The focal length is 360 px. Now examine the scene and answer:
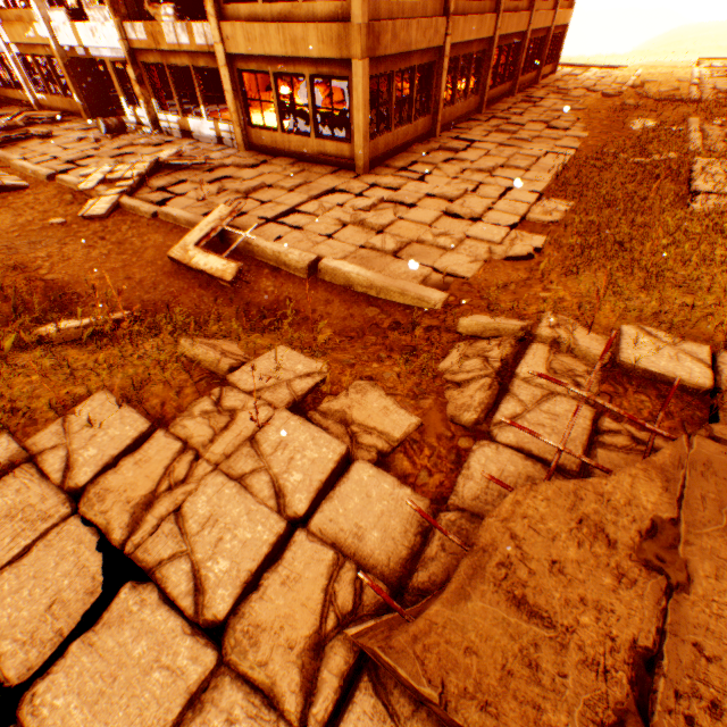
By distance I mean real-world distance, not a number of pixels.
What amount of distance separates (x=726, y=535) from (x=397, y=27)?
12674 millimetres

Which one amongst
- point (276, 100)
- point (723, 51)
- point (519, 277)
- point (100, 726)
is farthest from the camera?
point (723, 51)

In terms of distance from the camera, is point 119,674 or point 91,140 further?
point 91,140

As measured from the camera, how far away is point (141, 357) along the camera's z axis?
4.32 m

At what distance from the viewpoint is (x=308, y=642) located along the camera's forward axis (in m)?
2.25

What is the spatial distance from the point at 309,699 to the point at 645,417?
378 centimetres

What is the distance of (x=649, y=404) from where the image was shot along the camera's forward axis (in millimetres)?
3756

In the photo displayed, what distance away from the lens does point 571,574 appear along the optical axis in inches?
81.4

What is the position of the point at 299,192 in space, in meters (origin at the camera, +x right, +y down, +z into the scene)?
(-1.75, -4.67, 9.94)

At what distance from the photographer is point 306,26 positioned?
9367mm

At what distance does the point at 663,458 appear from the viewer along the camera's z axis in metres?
2.55

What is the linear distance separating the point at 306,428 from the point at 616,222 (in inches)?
328

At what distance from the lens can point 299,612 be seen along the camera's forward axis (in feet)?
7.73

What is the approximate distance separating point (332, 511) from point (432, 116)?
15039 millimetres

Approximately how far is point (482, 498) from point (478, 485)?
11 centimetres

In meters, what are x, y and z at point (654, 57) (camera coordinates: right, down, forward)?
(43.71, -45.93, 54.53)

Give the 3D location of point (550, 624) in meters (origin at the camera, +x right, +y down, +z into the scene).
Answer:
(0.98, 1.36, 1.90)

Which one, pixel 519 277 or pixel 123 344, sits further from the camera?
pixel 519 277

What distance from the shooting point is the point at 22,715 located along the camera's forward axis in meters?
2.03

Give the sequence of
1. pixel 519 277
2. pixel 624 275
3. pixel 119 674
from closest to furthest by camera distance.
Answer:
1. pixel 119 674
2. pixel 624 275
3. pixel 519 277

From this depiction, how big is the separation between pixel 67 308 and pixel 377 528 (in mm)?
6689

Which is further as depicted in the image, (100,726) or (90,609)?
(90,609)

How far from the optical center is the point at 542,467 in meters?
3.18
